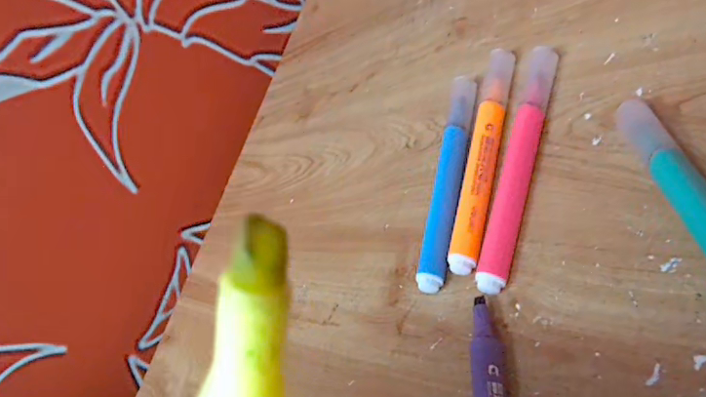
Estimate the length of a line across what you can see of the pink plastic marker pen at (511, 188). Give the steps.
Real size ≈ 13.5 cm
Opposite edges: (488, 293), (544, 48)
Apparent size = √((544 - 488)² + (293 - 48)²) = 251 px
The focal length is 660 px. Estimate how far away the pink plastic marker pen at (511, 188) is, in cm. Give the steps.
Distance from the camera = focal length · real size / apparent size = 660 · 13.5 / 251 = 35.5 cm
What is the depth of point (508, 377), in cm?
30.4
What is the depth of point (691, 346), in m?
0.245
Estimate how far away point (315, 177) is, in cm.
53.0
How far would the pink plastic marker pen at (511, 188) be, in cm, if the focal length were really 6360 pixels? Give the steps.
Distance from the camera = focal length · real size / apparent size = 6360 · 13.5 / 251 = 342.1 cm
